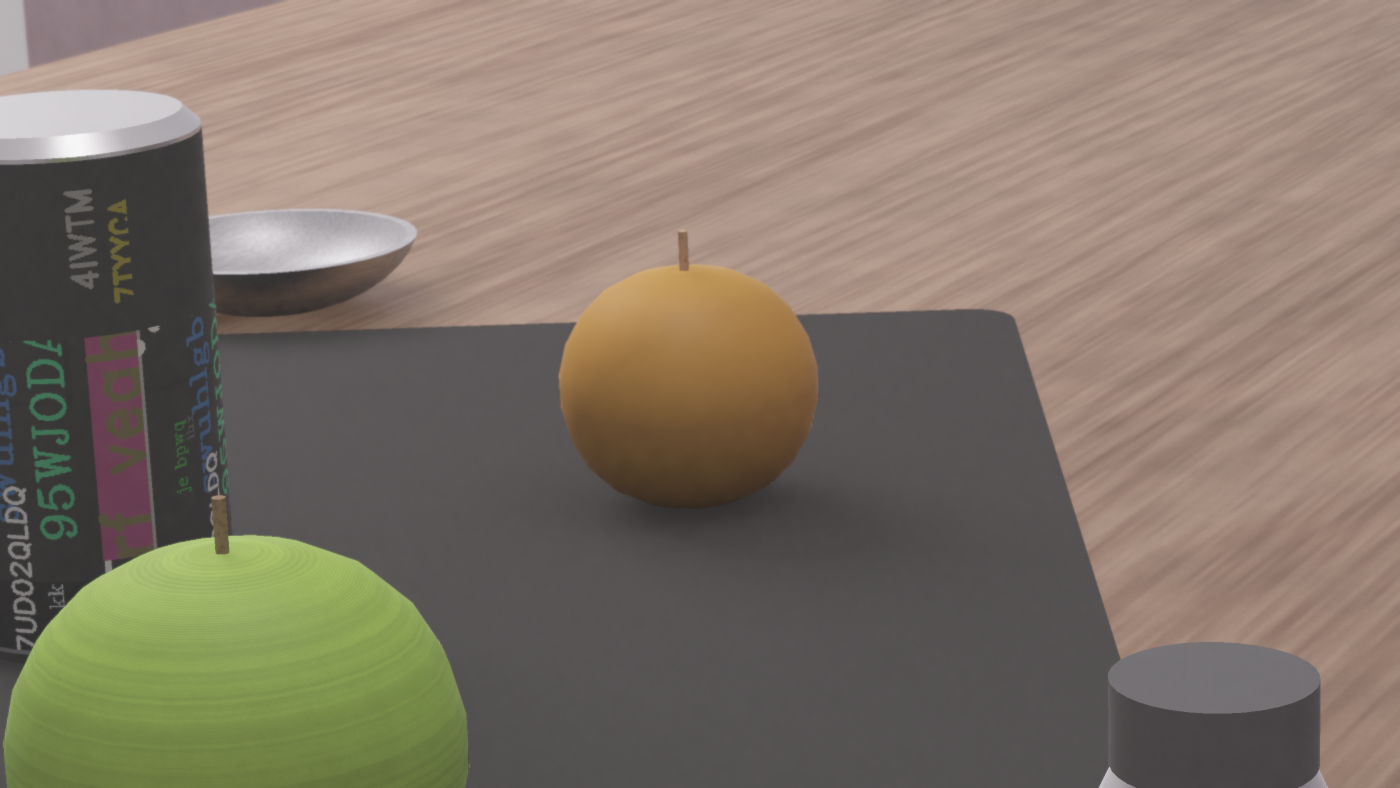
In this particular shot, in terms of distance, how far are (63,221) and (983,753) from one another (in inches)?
9.10

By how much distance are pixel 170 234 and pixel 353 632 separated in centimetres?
19.9

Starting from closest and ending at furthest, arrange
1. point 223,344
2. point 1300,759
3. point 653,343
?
point 1300,759 < point 653,343 < point 223,344

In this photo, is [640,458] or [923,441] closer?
[640,458]

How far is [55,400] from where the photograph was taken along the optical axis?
0.787 m

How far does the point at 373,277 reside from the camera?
1118 millimetres

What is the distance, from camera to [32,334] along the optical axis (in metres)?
0.783

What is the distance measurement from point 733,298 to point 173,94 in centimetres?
68.4

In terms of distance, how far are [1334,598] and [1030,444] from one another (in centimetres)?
14.8

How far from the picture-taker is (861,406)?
3.266 ft

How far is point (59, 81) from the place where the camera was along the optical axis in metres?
1.563

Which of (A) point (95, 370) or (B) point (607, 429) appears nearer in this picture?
(A) point (95, 370)

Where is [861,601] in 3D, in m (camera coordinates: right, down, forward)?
(0.038, 0.049, 0.831)

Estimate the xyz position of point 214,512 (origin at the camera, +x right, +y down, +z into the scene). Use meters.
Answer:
(-0.086, 0.021, 0.628)

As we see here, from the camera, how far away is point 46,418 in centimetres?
78.8

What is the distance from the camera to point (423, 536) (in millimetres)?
893

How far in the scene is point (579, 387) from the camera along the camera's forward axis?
88.8 cm
